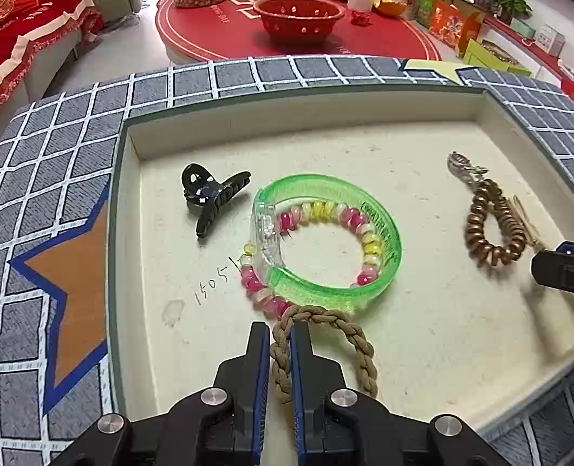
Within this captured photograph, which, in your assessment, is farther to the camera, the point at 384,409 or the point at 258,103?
the point at 258,103

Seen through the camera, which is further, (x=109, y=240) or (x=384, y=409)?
(x=109, y=240)

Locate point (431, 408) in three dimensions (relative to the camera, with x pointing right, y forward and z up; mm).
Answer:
(65, 124, -77)

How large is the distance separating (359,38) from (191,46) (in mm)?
357

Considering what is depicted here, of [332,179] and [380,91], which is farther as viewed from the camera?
[380,91]

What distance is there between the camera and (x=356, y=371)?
13.4 cm

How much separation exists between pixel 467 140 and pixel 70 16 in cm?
181.5

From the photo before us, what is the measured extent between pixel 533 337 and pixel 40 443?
0.264 metres

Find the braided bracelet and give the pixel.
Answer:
(335,336)

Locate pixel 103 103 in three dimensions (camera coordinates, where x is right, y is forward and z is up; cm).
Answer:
(-16.7, 25.8, 12.1)

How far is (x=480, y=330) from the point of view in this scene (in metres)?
0.145

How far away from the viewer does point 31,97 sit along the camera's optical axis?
3.038 ft

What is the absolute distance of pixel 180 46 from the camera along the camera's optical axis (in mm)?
590

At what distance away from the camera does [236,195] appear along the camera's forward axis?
189mm

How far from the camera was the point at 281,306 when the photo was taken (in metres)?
0.145

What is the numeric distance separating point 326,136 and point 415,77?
164 millimetres

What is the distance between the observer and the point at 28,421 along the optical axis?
10.9cm

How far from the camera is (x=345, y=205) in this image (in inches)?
6.95
